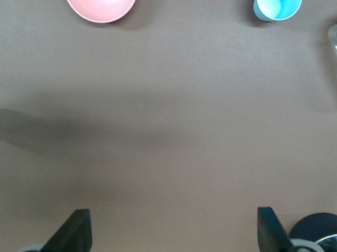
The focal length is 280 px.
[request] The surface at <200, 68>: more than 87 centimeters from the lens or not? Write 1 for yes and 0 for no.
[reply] 0
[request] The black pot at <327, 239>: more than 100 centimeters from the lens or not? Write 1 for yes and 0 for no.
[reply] 0
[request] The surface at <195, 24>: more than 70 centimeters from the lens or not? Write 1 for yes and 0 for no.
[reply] 0
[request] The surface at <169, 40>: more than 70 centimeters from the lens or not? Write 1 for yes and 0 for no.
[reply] 0
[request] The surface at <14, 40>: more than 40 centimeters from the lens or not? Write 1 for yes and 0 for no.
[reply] 1
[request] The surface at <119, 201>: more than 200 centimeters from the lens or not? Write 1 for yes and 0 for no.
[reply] 0
